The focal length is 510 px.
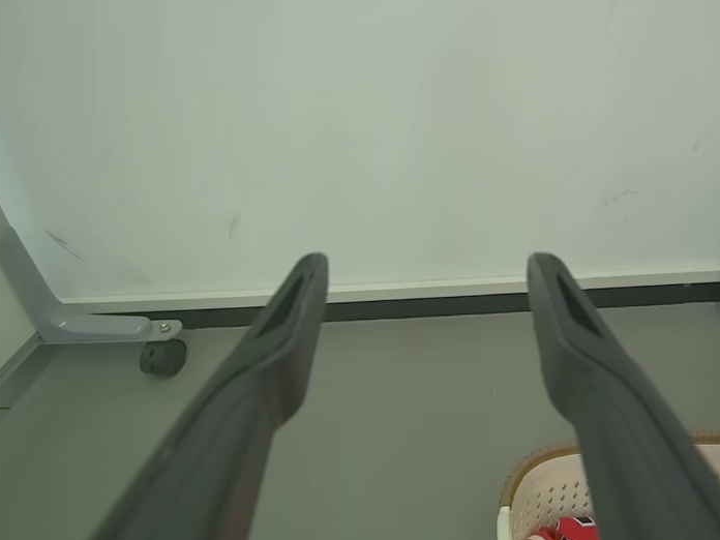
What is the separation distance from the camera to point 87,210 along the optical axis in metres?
0.767

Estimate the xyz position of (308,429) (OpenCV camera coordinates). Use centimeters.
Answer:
(-6.5, 21.3, 68.3)

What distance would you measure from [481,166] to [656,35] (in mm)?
270

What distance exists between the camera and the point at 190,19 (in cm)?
60.9

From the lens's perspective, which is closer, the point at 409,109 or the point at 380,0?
the point at 380,0

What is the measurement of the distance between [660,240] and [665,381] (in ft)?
0.701

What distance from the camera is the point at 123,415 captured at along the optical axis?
29.22 inches

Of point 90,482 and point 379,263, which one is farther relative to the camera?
point 379,263

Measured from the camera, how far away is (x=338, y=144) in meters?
0.680

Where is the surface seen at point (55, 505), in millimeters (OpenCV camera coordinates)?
(-361, 281, 637)

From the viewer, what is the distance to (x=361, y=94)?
64.1 cm

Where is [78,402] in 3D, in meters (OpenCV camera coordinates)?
(-0.402, 0.191, 0.769)

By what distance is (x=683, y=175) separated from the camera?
655mm

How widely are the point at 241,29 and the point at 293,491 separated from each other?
559 millimetres

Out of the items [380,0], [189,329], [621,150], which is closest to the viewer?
[380,0]

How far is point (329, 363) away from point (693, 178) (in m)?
0.603

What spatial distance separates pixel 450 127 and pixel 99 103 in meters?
0.457

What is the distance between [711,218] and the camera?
2.250 ft

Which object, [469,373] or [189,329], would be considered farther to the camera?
[189,329]

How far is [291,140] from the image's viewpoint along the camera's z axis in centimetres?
68.3

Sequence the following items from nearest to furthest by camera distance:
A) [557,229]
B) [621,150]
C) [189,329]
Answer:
[621,150]
[557,229]
[189,329]

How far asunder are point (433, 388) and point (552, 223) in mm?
300

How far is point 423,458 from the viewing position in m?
0.626
